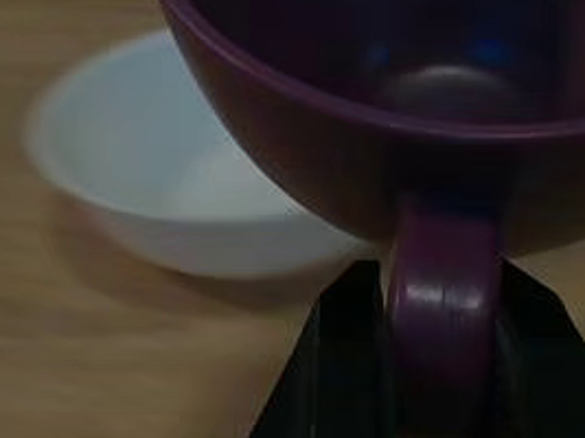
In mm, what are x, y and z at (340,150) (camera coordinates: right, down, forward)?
(5, -8, 97)

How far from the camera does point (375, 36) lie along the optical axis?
171mm

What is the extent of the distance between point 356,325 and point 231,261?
0.175 m

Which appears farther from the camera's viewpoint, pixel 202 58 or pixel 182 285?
pixel 182 285

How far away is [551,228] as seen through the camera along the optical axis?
0.105 m

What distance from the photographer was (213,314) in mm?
274

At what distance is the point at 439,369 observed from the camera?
0.088 meters

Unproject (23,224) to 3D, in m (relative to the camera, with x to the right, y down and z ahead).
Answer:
(-0.097, 0.001, 0.326)

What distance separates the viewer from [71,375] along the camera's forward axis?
10.21 inches

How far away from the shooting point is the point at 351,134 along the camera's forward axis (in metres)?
0.093

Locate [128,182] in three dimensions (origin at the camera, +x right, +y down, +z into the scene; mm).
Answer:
(-58, -14, 318)

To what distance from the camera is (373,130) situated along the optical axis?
9.0cm

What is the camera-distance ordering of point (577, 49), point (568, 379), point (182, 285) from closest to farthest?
point (568, 379) < point (577, 49) < point (182, 285)

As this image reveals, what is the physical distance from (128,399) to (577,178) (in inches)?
7.14

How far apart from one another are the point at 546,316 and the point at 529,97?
0.088m

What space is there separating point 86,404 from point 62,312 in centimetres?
4.3

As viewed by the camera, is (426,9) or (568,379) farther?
(426,9)

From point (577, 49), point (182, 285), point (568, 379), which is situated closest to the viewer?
point (568, 379)

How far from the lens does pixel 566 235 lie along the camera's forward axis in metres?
0.108

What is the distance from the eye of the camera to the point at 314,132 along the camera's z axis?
0.097 metres

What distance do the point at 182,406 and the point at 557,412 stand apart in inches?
7.07

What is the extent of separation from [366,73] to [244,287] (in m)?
0.124
